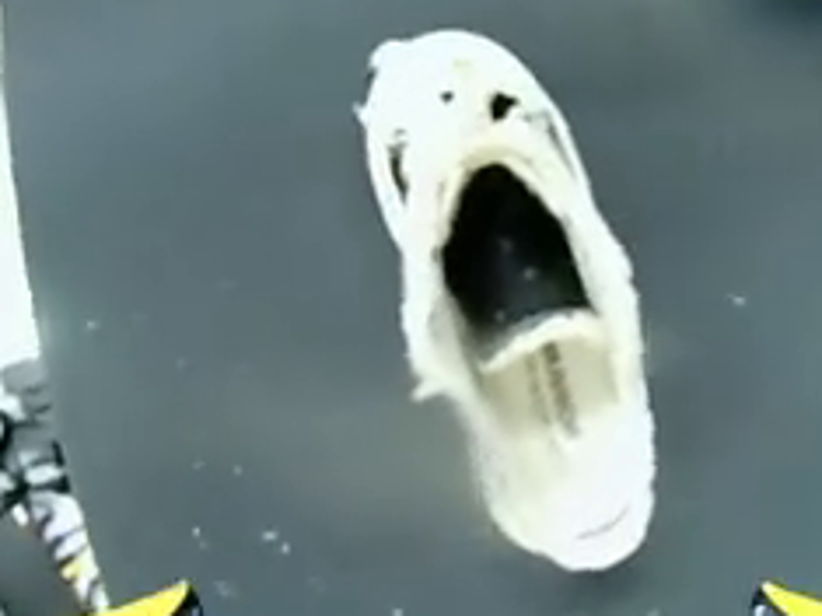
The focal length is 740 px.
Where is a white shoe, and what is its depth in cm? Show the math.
Pixel: (522, 316)
Edge pixels: (402, 326), (631, 277)
Span in pixels = sqrt((631 - 402)^2 + (326 - 277)^2) = 234 px
Physical span: about 8.7 cm
Depth = focal length * physical span / span in pixels = 740 * 8.7 / 234 = 27.5 cm
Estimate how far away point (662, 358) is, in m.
0.377
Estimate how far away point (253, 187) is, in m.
0.372
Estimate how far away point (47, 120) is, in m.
0.369
